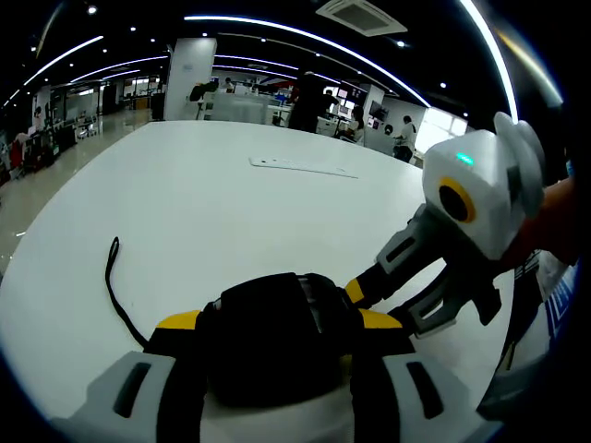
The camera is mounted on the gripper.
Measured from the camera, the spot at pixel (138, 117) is 3466 millimeters away.
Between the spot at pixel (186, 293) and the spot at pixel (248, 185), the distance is 222 millimeters.
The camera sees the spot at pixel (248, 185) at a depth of 326 millimeters.
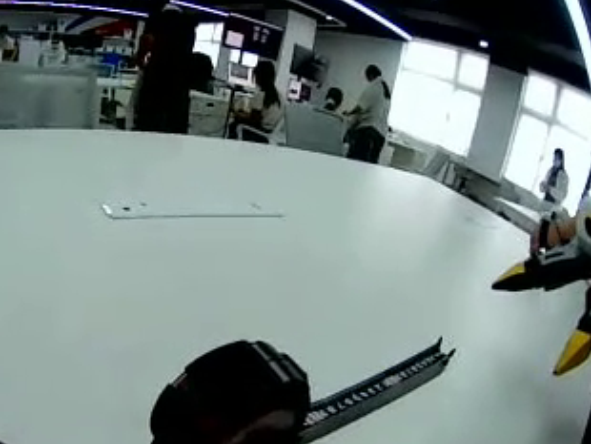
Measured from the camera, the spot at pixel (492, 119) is 5611 millimeters away.
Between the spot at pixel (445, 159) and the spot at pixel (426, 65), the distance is 1721 millimeters.
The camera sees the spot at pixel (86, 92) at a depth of 1476 millimeters.
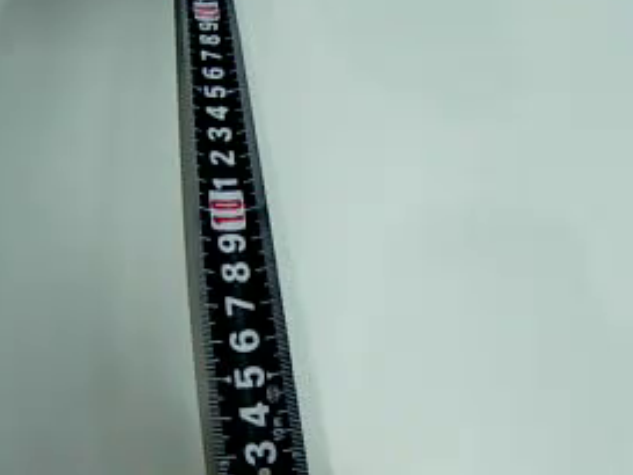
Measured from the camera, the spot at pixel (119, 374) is 132 millimeters away.
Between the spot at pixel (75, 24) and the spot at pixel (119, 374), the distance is 166 millimeters.
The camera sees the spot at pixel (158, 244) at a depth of 150 millimeters.
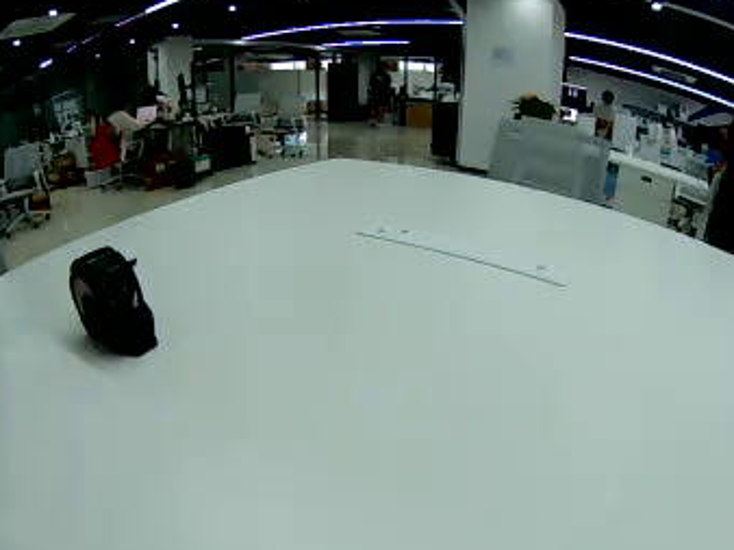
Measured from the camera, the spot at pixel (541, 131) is 1671 millimeters away.
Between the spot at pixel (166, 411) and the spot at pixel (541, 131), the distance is 1747 millimeters.
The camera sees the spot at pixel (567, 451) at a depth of 273 millimeters.
